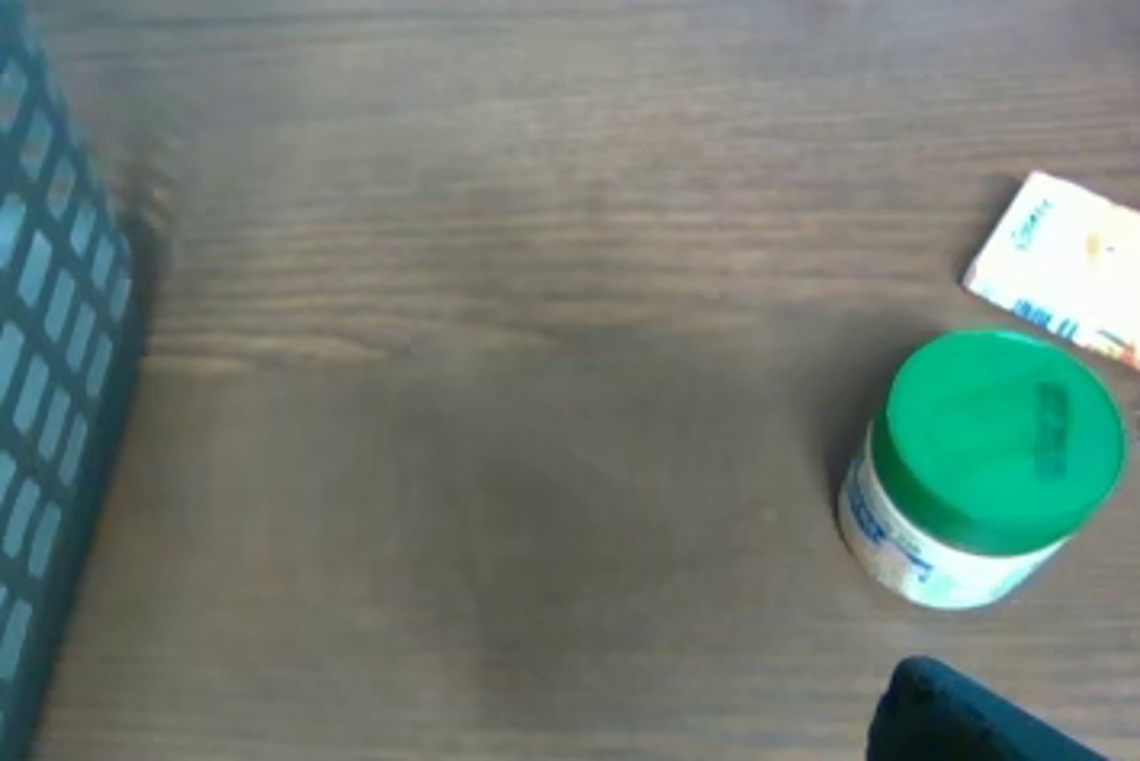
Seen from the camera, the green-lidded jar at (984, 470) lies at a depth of 30.3 centimeters.
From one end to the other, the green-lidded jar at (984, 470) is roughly 9.5 centimeters.
